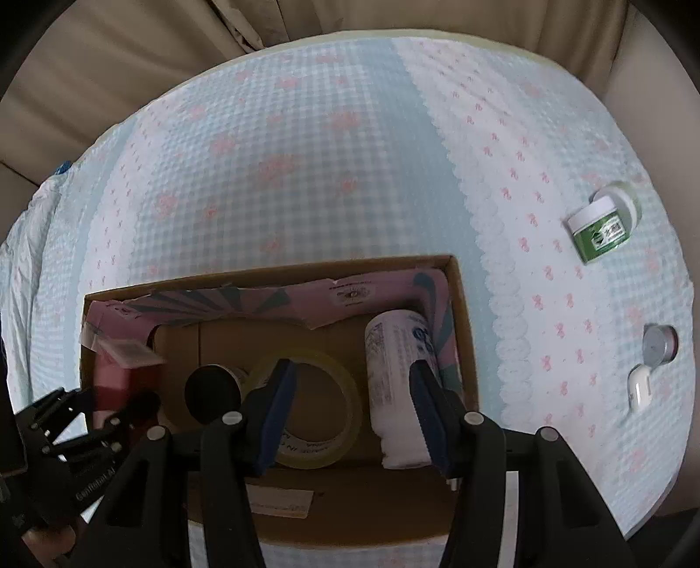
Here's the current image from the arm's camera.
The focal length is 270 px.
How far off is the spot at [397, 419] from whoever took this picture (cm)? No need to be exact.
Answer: Approximately 17 cm
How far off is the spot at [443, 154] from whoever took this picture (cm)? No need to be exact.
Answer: Approximately 26 cm
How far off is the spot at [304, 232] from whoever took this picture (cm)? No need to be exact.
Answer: Approximately 25 cm
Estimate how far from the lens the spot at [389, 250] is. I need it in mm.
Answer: Approximately 239 mm
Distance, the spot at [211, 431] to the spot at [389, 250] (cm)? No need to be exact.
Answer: Approximately 21 cm
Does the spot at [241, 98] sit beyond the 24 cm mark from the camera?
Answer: Yes
